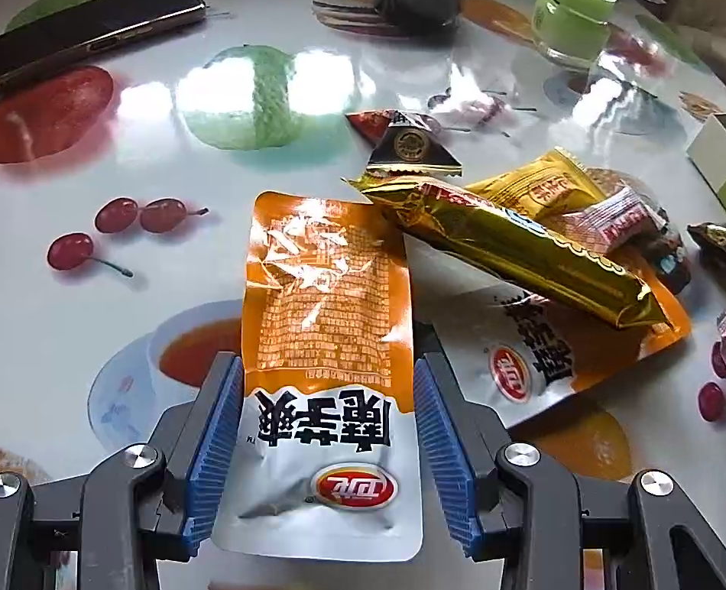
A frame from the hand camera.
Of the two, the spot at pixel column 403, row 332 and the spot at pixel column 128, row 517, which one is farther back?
The spot at pixel column 403, row 332

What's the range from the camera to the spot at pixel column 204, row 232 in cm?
17.6cm

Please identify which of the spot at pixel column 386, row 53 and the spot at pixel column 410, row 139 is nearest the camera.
The spot at pixel column 410, row 139

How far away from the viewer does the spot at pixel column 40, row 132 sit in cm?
19.0cm

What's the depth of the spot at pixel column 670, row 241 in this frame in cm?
21.4cm

